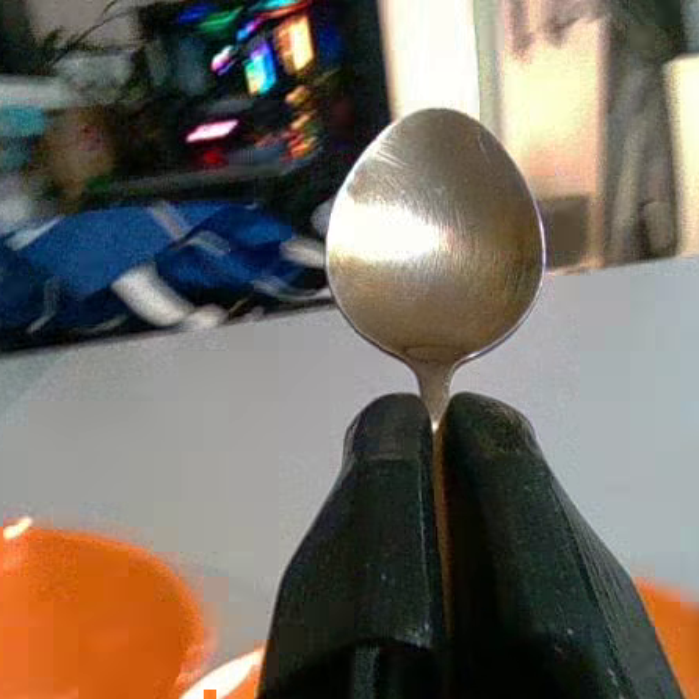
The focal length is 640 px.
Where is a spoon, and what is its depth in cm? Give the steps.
Position in the image: (433, 235)
Edge pixels: (361, 332), (510, 157)
Span in the image = √((510 − 361)² + (332 − 157)²) = 230 px
Physical span ≈ 4.7 cm
Distance from the camera = focal length × physical span / span in the image = 640 × 4.7 / 230 = 13.1 cm
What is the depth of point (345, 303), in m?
0.126
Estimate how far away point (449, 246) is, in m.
0.124
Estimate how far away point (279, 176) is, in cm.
91.2
